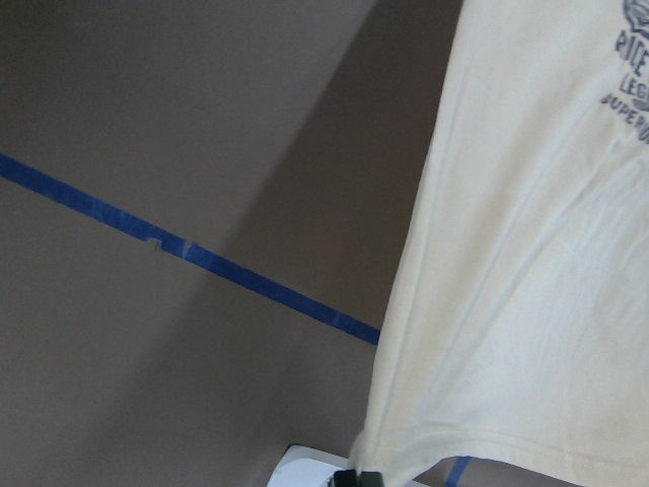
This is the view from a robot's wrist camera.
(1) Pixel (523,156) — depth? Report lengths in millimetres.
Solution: ~250 mm
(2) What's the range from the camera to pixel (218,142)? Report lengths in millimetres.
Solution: ~249 mm
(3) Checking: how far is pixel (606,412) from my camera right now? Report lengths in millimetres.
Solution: ~317 mm
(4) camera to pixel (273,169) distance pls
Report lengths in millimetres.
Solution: ~259 mm
